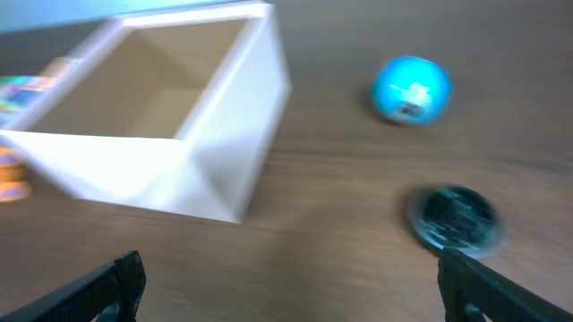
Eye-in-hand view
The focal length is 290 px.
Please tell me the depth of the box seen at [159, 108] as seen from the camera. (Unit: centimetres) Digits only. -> 38.5
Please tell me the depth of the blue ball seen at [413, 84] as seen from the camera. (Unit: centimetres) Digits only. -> 24.5
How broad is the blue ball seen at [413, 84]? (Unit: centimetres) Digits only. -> 6.4
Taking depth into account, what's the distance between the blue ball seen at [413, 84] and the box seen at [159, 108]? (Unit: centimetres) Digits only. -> 30.8
